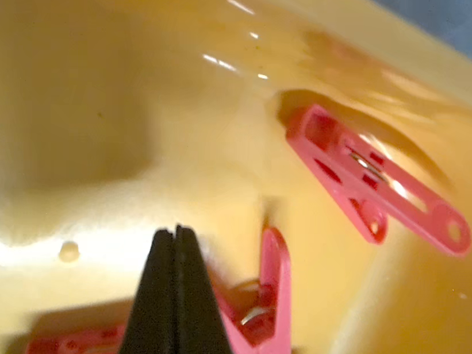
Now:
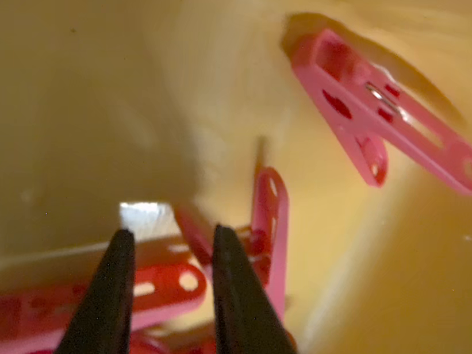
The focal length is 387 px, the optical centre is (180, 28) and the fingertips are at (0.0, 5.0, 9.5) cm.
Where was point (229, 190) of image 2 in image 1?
[239, 246]
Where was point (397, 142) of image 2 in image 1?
[383, 206]
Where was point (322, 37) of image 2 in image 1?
[311, 111]
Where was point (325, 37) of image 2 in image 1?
[313, 111]
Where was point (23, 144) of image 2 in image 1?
[58, 205]
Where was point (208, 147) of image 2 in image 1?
[217, 208]
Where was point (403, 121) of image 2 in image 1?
[387, 186]
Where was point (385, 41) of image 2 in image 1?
[370, 111]
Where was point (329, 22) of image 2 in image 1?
[317, 97]
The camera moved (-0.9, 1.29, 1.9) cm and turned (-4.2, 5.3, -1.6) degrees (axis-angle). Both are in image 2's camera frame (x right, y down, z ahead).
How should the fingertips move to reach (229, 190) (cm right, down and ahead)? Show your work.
Same point in image 1: (239, 246)
Lens distortion: small
With the camera's turn undone = (239, 246) rotated by (4.2, -5.3, 1.6) degrees = (196, 209)
Disparity in x = 196 − 229 = -33 px
Pixels from centre = 196 − 180 = 16 px
Depth = (focal length × move right − pixels from centre × move ahead) ÷ disparity = (387 × (-0.9) − 16 × 1.9) ÷ (-33) = (-348.3 − 30.4) ÷ (-33) = -378.7 ÷ (-33) = 11.5 cm
Right of the camera ≈ 1.5 cm
Down from the camera ≈ 4.5 cm
From the fingertips = (right, down, depth) − fingertips = (1.5, 4.5, 11.5) − (0.0, 5.0, 9.5) = (1.5, -0.5, 2.0) cm
Between the fingers? no
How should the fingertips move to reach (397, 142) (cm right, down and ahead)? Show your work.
Same point in image 1: (383, 206)
Lens distortion: small
With the camera's turn undone = (383, 206) rotated by (4.2, -5.3, 1.6) degrees = (330, 171)
Disparity in x = 330 − 397 = -67 px
Pixels from centre = 330 − 180 = 150 px
Depth = (focal length × move right − pixels from centre × move ahead) ÷ disparity = (387 × (-0.9) − 150 × 1.9) ÷ (-67) = (-348.3 − 285) ÷ (-67) = -633.3 ÷ (-67) = 9.5 cm
Right of the camera ≈ 5.3 cm
Down from the camera ≈ 2.6 cm
From the fingertips = (right, down, depth) − fingertips = (5.3, 2.6, 9.5) − (0.0, 5.0, 9.5) = (5.3, -2.4, 0.0) cm
Between the fingers? no
